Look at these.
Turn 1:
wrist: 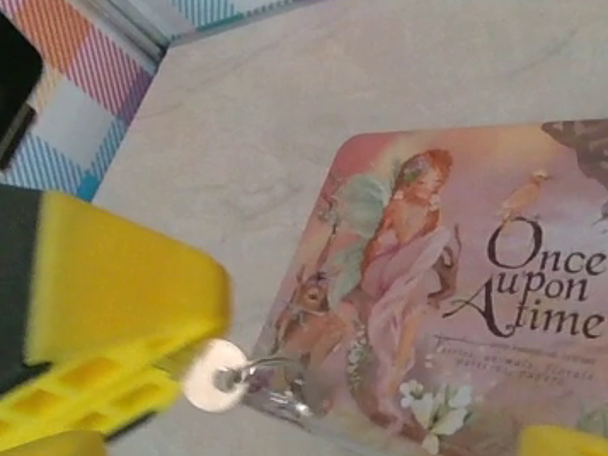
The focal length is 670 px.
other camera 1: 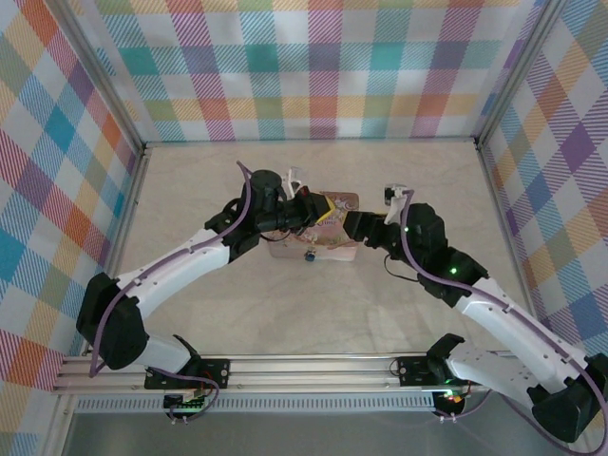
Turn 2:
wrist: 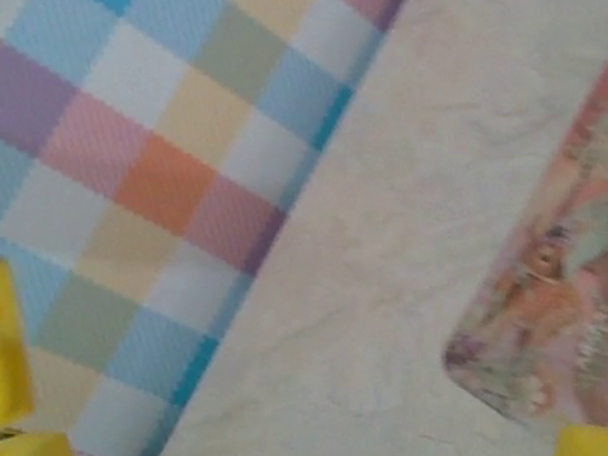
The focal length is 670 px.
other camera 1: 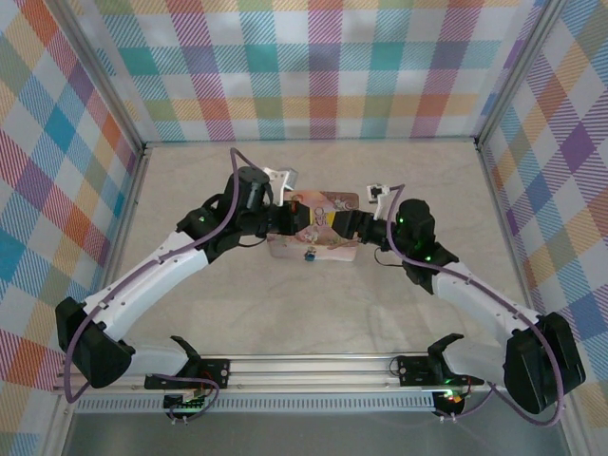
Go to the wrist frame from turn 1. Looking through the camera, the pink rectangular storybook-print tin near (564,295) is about 288 mm away.
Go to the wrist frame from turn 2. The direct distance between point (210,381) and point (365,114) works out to 323 mm.
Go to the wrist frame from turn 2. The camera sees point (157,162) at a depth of 746 mm.
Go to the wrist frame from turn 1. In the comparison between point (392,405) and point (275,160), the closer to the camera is point (392,405).
